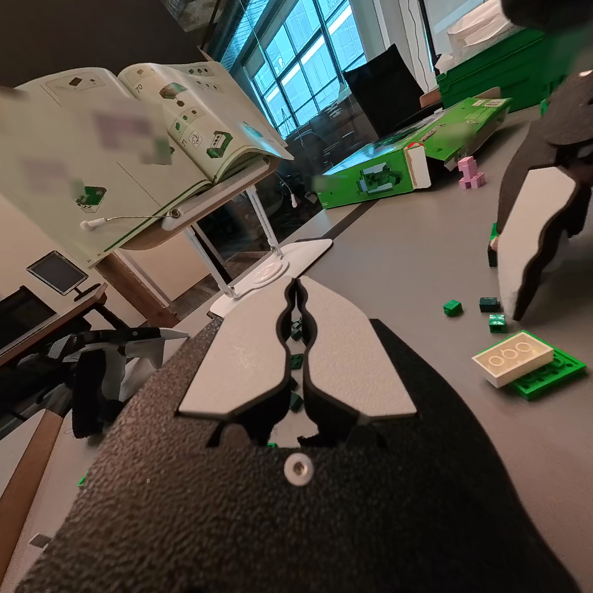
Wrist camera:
Question: How long would a straight line from the spot at pixel column 340, row 136 to the spot at pixel column 203, row 358 be?
(A) 2.38 meters (B) 4.28 meters (C) 1.33 meters
Answer: B

Question: Q: distance between the spot at pixel column 90, row 55 and the spot at pixel column 8, row 233?
(A) 3.54 meters (B) 2.06 meters (C) 6.08 meters
Answer: A

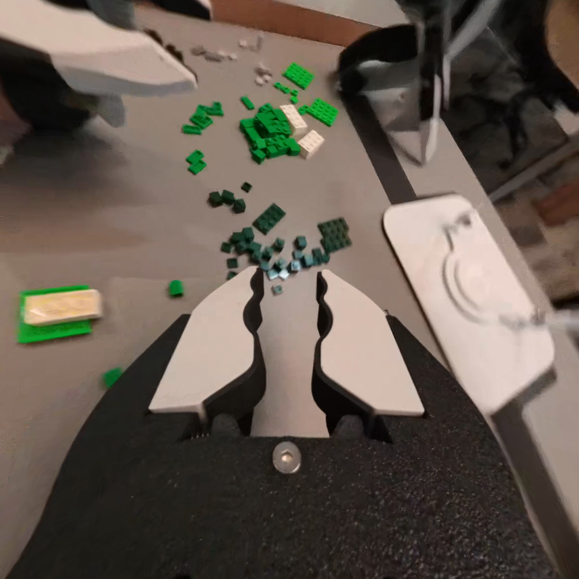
Question: How long would a straight line from the spot at pixel column 509, row 112 to the spot at pixel column 573, row 361 be?
(A) 3.61 meters (B) 2.27 meters
Answer: B

Question: Q: distance between the spot at pixel column 500, row 52 and the spot at pixel column 556, row 128?
(A) 0.42 meters (B) 0.92 meters
Answer: B

